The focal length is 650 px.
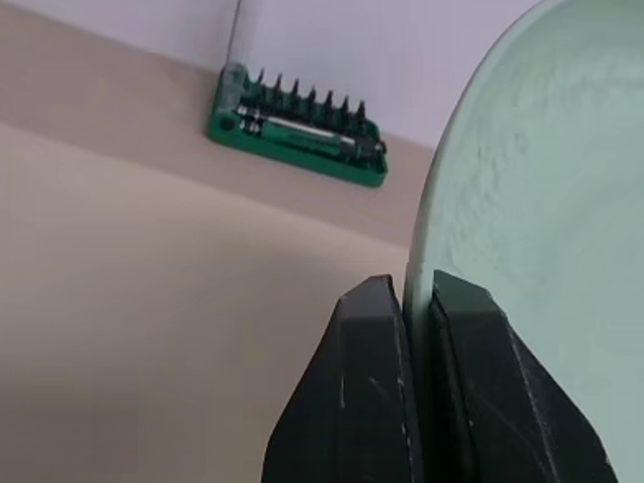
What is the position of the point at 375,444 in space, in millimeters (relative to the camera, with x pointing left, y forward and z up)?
(-5, 63, -20)

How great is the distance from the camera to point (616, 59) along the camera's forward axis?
0.15m

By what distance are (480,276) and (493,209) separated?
0.01m

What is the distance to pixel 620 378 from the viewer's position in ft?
0.42

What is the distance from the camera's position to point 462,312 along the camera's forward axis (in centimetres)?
7.9

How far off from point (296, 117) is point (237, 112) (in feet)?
0.17

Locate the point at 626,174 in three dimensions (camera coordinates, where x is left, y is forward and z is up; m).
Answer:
(-0.071, 0.147, 0.015)

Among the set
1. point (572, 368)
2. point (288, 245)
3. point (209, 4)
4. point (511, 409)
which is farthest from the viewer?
point (209, 4)

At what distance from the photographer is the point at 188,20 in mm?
586

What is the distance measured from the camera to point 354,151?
546mm

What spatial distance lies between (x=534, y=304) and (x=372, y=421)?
0.228 feet

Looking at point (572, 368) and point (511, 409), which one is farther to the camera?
point (572, 368)

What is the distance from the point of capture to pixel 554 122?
0.14m

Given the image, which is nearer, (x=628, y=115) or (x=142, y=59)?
(x=628, y=115)

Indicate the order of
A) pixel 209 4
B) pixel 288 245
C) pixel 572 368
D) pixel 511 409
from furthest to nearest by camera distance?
pixel 209 4, pixel 288 245, pixel 572 368, pixel 511 409

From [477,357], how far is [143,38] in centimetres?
58.9

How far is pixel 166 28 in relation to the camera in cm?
59.1

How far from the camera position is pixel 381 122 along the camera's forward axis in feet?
2.09

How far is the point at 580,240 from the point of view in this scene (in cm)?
13.5

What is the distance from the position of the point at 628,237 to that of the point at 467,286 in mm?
75

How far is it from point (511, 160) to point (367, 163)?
1.381ft

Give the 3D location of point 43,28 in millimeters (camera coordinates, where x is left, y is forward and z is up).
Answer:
(239, 563, 183)
